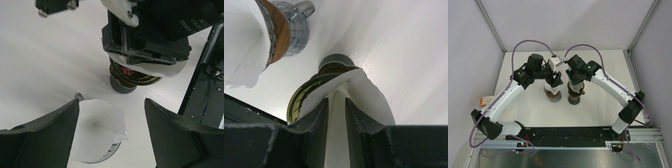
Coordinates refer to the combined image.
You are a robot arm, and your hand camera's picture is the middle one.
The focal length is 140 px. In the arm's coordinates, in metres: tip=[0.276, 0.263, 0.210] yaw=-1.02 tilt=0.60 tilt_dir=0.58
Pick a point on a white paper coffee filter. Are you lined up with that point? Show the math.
White paper coffee filter: pixel (373, 101)
Going straight down, the gripper lands at: (336, 98)
Offset right in the image ~ 0.037 m
Offset up in the image ~ 0.003 m
Image right, in the arm's axes = (cos(yaw), sin(yaw)) = (cos(-1.02), sin(-1.02)) = (0.523, -0.852)
Image up, in the arm's axes = (-sin(yaw), cos(yaw)) = (0.852, 0.523)
Move = offset right * image right + offset up * image up = 0.037 * (0.523, -0.852) + 0.003 * (0.852, 0.523) = (0.022, -0.030) m
Goal = tip + move = (0.276, 0.263) + (0.022, -0.030) = (0.298, 0.233) m
Length of the move = sqrt(0.022**2 + (-0.030)**2) = 0.037 m
Lined up (within 0.02 m)? 0.037 >= 0.02, so no
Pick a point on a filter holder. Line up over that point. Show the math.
Filter holder: pixel (289, 29)
Going straight down, the gripper lands at: (336, 98)
Offset right in the image ~ -0.075 m
Offset up in the image ~ 0.082 m
Image right, in the arm's axes = (cos(yaw), sin(yaw)) = (cos(-1.02), sin(-1.02)) = (0.523, -0.852)
Image up, in the arm's axes = (-sin(yaw), cos(yaw)) = (0.852, 0.523)
Move = offset right * image right + offset up * image up = -0.075 * (0.523, -0.852) + 0.082 * (0.852, 0.523) = (0.031, 0.107) m
Goal = tip + move = (0.276, 0.263) + (0.031, 0.107) = (0.307, 0.370) m
Length of the move = sqrt(0.031**2 + 0.107**2) = 0.111 m
Lined up before the move (within 0.02 m)? 0.111 >= 0.02, so no
